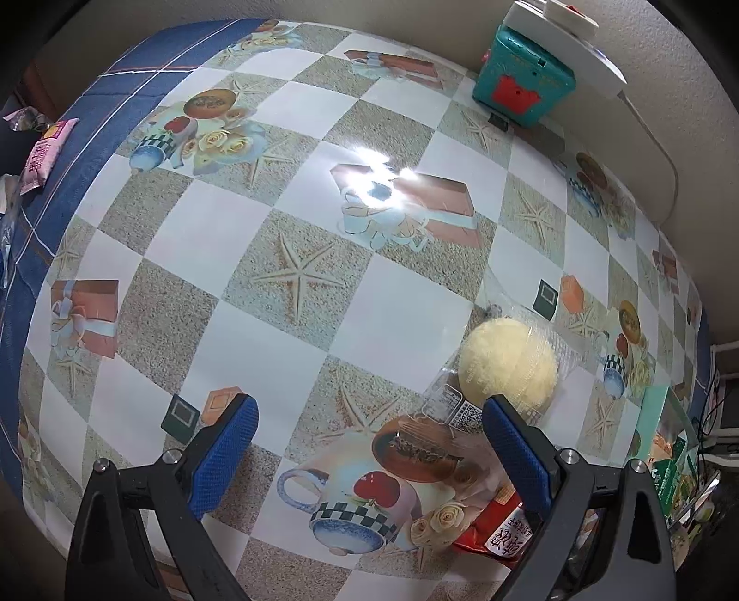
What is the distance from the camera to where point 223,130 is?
158 mm

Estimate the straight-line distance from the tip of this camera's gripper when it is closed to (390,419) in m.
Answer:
0.028

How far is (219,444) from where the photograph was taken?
78mm

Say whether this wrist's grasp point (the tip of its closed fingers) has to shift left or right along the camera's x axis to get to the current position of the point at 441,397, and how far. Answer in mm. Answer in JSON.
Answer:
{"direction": "right", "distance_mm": 38}

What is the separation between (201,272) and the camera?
0.464 feet

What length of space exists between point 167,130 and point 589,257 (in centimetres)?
37.7

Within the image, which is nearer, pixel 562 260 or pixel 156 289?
pixel 156 289

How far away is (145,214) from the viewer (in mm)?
139

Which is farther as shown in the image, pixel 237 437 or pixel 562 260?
pixel 562 260

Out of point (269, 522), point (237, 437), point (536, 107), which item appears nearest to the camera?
point (237, 437)

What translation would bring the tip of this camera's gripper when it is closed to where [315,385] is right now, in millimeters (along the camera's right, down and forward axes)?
(-27, 0, 12)

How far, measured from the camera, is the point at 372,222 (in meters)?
0.162

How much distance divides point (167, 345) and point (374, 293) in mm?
124

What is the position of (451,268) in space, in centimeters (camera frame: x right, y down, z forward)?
(5.0, -3.0, 16.5)

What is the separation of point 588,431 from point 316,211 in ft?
0.856

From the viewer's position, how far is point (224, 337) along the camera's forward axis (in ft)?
0.455

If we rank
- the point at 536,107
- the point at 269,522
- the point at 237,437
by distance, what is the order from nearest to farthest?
1. the point at 237,437
2. the point at 269,522
3. the point at 536,107

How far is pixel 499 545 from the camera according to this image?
116 mm

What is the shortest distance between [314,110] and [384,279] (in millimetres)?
145

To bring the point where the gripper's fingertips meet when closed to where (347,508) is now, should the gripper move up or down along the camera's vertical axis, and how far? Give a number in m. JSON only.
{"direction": "down", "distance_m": 0.072}

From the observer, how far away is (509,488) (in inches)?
5.53

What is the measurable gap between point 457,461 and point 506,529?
5.8 cm

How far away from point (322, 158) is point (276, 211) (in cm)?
5.0

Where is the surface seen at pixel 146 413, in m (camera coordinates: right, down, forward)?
(-0.131, 0.057, 0.122)

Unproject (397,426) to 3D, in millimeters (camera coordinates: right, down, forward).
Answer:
(16, 59, 146)

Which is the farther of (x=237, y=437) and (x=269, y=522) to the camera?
(x=269, y=522)

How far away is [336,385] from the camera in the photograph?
0.145 m
